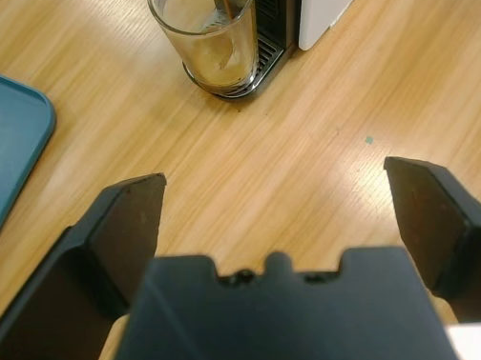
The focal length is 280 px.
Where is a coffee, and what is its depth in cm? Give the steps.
Pixel: (218, 54)
Endpoints: (159, 26), (254, 18)
Apparent size = √((254 − 159)² + (26 − 18)²) = 95 px
True size ≈ 6.6 cm
Depth = focal length × true size / apparent size = 280 × 6.6 / 95 = 19.5 cm
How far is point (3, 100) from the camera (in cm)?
29.6
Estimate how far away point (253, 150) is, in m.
0.284
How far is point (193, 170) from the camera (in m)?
0.282
